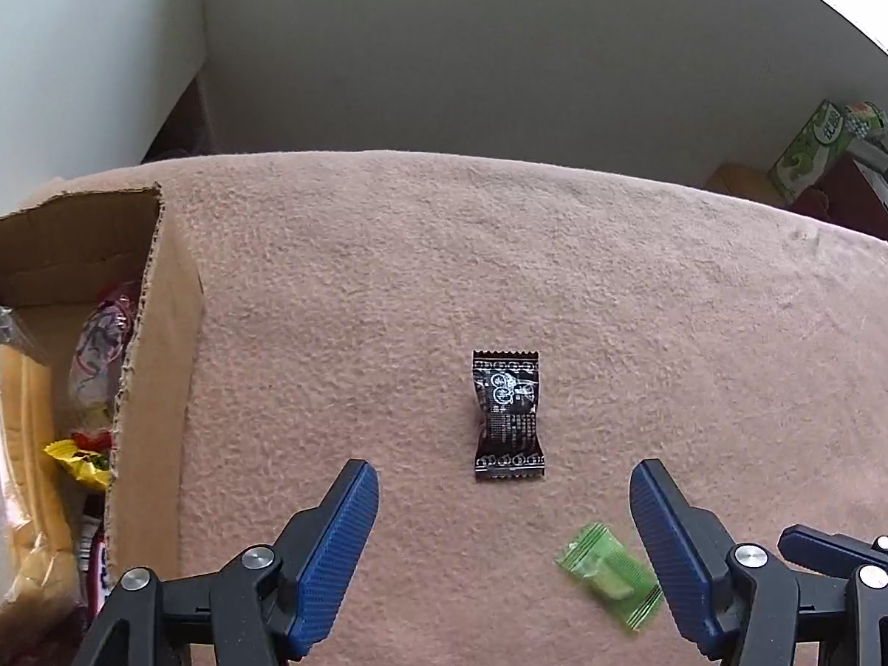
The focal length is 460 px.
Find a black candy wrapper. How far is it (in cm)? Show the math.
Position in the image: (507, 415)
Edges: (507, 352), (509, 478)
Span in the image = sqrt((509 - 507)^2 + (478 - 352)^2) = 126 px
True span: about 5.2 cm
Distance from the camera = focal length * true span / span in the image = 460 * 5.2 / 126 = 19.0 cm
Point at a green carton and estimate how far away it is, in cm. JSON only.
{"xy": [813, 149], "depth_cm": 72.6}
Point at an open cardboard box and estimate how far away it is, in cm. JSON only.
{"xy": [144, 330], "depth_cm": 10.7}
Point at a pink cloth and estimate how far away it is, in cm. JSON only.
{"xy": [661, 315], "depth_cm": 23.5}
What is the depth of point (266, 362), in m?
0.172
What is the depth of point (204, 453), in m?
0.148
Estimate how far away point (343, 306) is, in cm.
19.2
